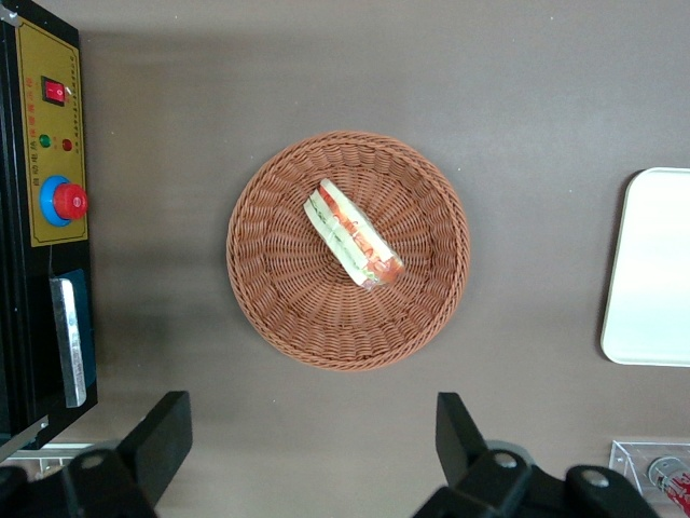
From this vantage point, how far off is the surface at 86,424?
24.2 in
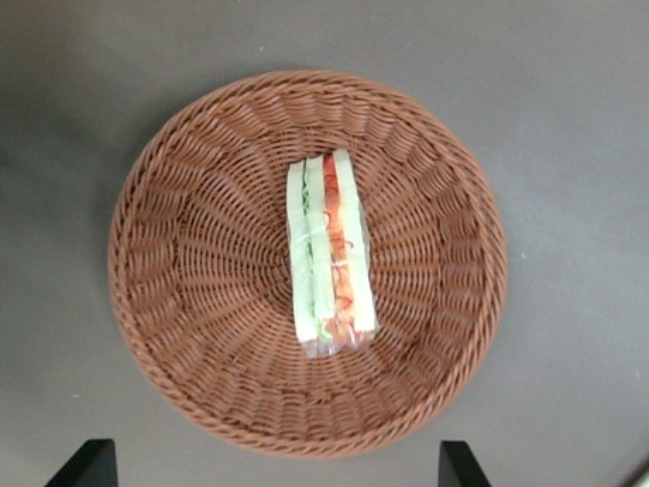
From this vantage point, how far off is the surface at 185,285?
17.9 in
